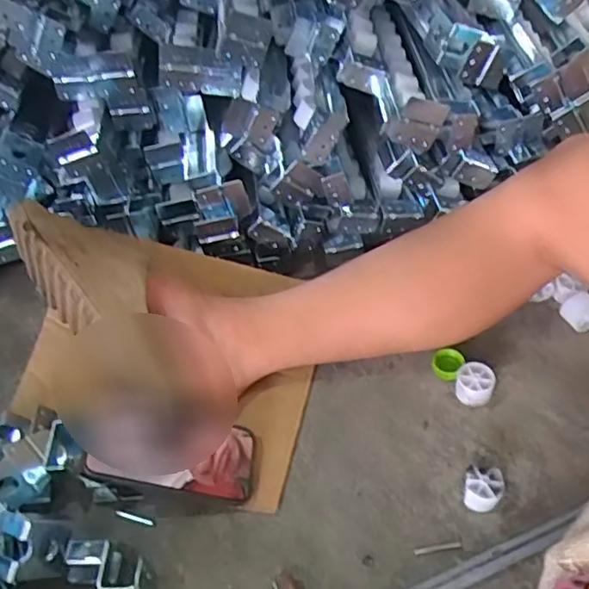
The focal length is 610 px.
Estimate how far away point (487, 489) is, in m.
0.505
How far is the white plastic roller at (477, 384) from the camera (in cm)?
58.7
